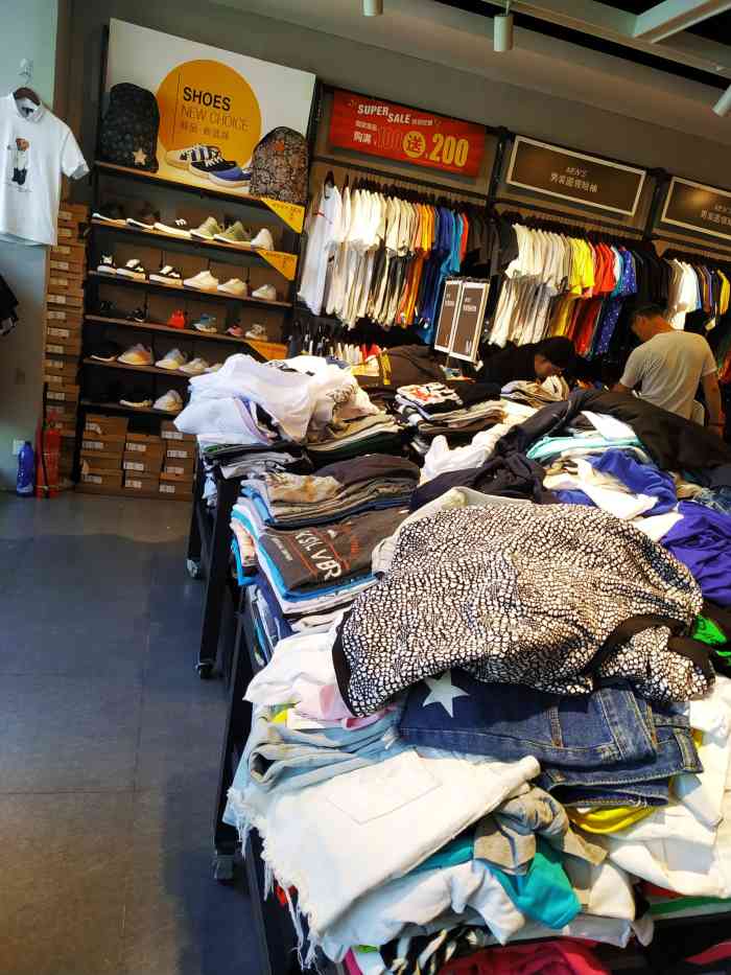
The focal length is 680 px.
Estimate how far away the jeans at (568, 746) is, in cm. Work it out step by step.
Edges: (397, 728), (697, 755)
Physical size ~ 43.2 cm
Size in the image = sqrt((697 - 397)**2 + (755 - 728)**2) = 301 px
Distance = focal length * physical size / size in the image = 680 * 43.2 / 301 = 97.6 cm
